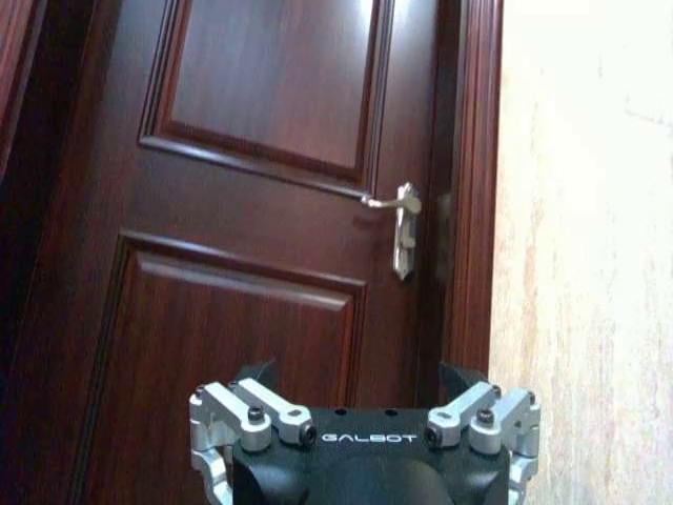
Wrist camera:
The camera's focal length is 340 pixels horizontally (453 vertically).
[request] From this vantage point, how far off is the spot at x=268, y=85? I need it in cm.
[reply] 65.0 cm.
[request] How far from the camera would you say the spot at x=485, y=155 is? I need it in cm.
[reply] 58.1 cm.
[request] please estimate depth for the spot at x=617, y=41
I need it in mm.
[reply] 690 mm.
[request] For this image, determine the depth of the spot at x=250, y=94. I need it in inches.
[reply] 25.2 in.
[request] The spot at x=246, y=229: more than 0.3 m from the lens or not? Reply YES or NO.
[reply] YES.
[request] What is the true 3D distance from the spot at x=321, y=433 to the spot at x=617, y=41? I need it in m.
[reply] 0.880 m.
